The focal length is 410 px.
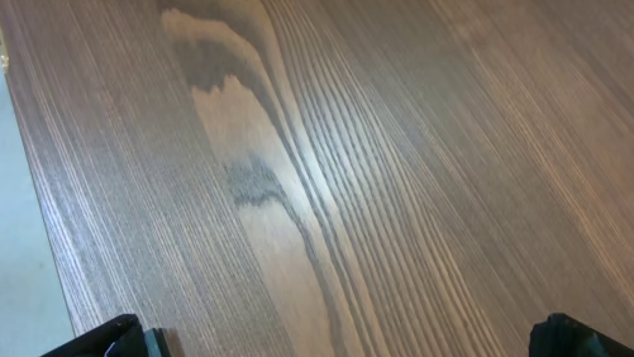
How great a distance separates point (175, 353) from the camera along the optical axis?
311mm

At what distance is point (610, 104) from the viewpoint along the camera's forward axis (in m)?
0.404

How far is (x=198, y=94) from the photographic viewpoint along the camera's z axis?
0.393m

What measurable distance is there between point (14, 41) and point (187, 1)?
0.163m

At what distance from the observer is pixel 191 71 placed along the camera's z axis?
402mm

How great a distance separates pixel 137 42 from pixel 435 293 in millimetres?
362

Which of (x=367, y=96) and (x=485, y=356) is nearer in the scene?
(x=485, y=356)

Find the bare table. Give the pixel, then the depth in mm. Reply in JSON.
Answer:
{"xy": [357, 153], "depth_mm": 375}

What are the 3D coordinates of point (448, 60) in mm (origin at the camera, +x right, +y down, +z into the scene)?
(136, -121, 417)

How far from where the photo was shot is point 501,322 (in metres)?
0.323

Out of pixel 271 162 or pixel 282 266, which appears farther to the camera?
pixel 271 162

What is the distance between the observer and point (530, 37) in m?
0.432

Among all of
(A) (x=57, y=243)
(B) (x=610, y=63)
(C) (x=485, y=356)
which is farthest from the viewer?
(B) (x=610, y=63)

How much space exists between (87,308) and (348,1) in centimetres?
37.3

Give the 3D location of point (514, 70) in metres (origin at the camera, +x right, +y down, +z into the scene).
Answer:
(0.205, -0.112, 0.415)

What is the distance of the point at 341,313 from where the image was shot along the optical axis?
0.324 m

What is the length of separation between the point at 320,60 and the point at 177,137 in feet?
0.507

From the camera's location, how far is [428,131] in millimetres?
386
